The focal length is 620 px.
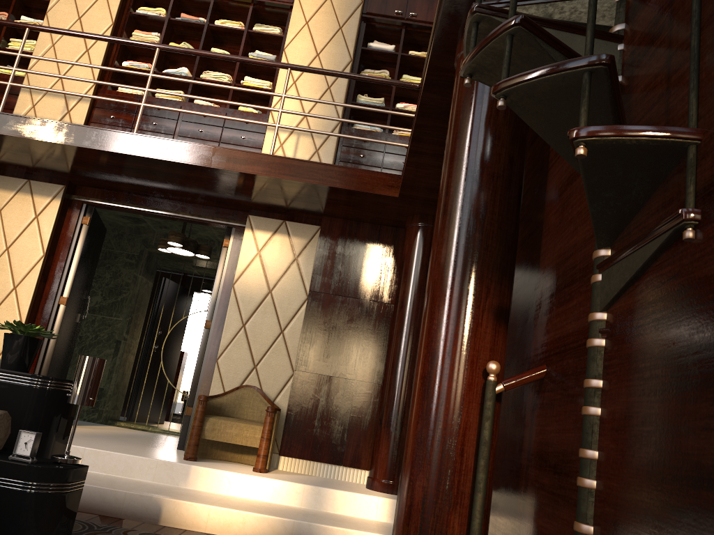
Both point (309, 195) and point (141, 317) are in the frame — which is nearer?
point (309, 195)

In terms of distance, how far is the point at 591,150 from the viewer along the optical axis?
1304mm

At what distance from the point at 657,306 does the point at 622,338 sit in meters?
0.17

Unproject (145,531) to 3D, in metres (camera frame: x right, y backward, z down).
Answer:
(-1.05, -3.07, 1.31)

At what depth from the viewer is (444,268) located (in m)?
2.15

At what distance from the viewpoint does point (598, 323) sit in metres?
1.54

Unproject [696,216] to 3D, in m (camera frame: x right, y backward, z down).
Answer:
(0.64, -1.16, -0.10)

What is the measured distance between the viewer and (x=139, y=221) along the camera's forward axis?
6303 millimetres

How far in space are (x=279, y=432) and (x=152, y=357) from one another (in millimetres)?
2589

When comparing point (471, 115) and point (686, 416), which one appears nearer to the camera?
point (686, 416)

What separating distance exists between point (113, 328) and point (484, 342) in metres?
5.16

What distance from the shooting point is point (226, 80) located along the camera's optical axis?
541 cm

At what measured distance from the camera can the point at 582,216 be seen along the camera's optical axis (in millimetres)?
1832

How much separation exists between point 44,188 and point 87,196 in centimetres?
32

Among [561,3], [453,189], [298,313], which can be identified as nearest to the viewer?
[561,3]

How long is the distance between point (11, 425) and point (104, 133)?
2.50 m

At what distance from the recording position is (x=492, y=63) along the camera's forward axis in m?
1.62

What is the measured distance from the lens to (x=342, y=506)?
3.72 metres

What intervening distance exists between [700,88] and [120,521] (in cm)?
321

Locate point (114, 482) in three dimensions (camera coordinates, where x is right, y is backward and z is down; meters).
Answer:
(-1.38, -3.52, 1.22)

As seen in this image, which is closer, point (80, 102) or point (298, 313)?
point (298, 313)

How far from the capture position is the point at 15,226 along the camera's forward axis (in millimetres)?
4886

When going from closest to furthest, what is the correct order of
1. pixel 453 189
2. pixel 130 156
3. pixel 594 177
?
pixel 594 177
pixel 453 189
pixel 130 156
